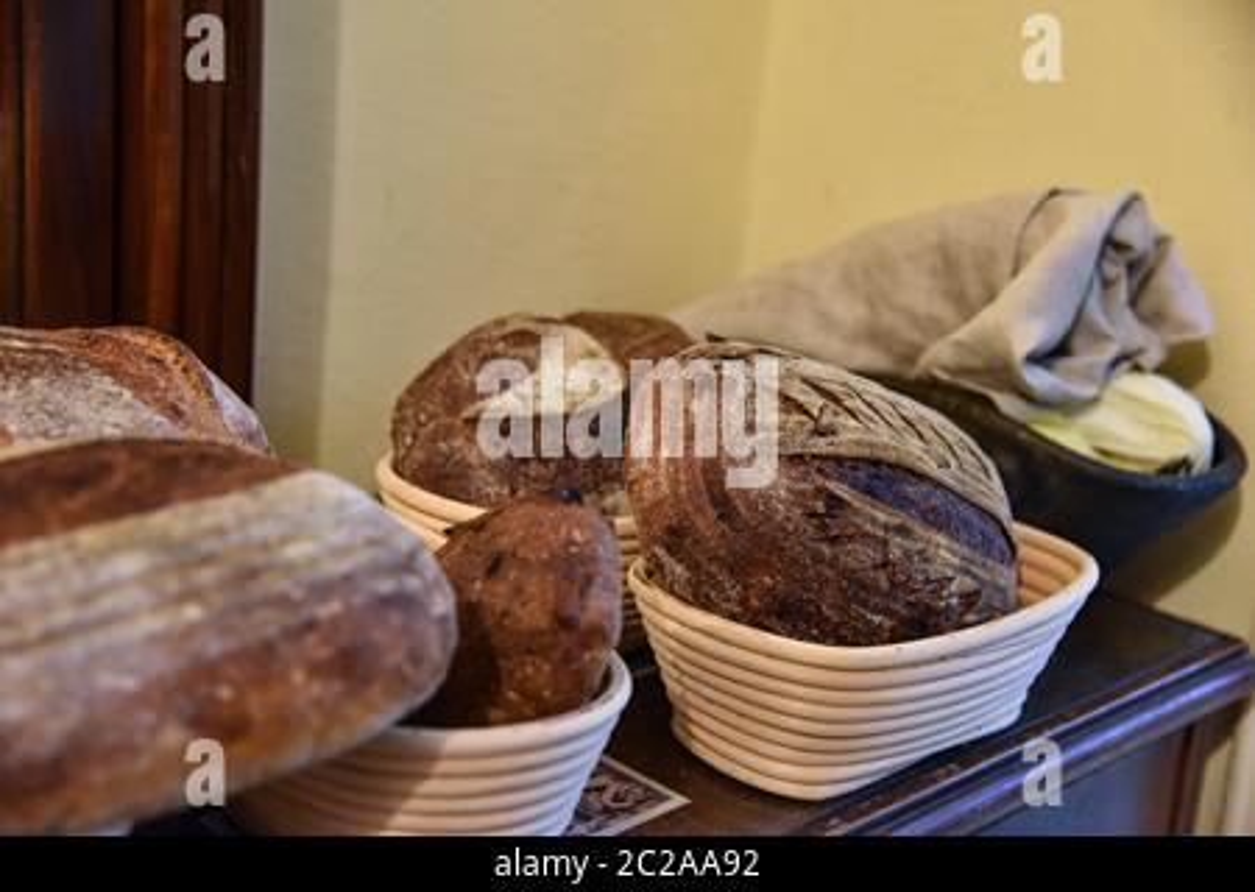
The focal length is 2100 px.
**Not the pixel distance, the real one: how far is the loaf of bread at (x=826, y=511) from the oval banneton basket at (x=857, y=689)?**
The vector from the loaf of bread at (x=826, y=511) to the oval banneton basket at (x=857, y=689) has a length of 8.5cm.

**Who's closer to the camera, the oval banneton basket at (x=857, y=689) or the grey fabric cloth at (x=983, y=296)?**
Comparing the oval banneton basket at (x=857, y=689) and the grey fabric cloth at (x=983, y=296), the smaller distance from the camera belongs to the oval banneton basket.

**Please work out how wide the loaf of bread at (x=826, y=511) is.**
From the image, the width of the loaf of bread at (x=826, y=511) is estimated at 12.7cm.

